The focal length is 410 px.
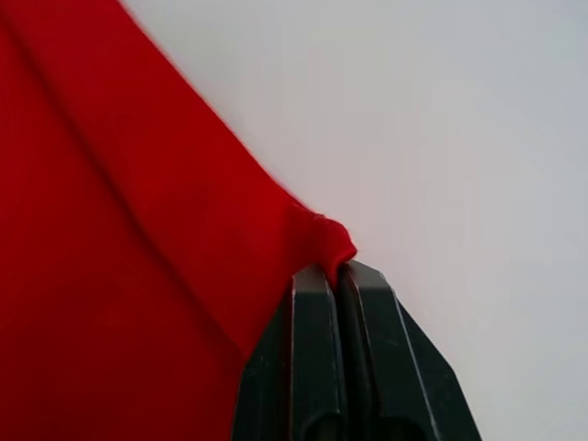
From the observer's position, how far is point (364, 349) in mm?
62

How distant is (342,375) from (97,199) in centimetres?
10.6

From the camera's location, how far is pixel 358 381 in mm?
61

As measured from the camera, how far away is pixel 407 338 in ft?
0.21

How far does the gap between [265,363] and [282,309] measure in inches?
0.49

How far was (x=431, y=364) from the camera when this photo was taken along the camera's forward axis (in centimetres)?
6.1

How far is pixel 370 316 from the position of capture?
0.218ft

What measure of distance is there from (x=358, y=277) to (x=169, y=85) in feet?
0.36

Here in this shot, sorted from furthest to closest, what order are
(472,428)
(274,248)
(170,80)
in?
(170,80), (274,248), (472,428)

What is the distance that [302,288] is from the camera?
0.245 feet

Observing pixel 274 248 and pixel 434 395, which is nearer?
pixel 434 395

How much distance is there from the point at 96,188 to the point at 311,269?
87 mm

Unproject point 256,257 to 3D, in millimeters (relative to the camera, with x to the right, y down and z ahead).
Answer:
(-10, 10, 109)

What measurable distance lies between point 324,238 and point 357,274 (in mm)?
23

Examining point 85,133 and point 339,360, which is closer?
point 339,360

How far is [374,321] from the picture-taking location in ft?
0.21

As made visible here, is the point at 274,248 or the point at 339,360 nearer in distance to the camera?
the point at 339,360

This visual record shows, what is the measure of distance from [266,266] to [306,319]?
40 millimetres

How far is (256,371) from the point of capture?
6.3 centimetres

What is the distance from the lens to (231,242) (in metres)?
0.11

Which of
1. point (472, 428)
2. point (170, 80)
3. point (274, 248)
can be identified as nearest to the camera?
point (472, 428)

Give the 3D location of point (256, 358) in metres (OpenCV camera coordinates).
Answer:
(-0.006, 0.022, 0.065)

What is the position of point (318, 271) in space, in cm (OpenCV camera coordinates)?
(0.5, 1.0, 8.4)
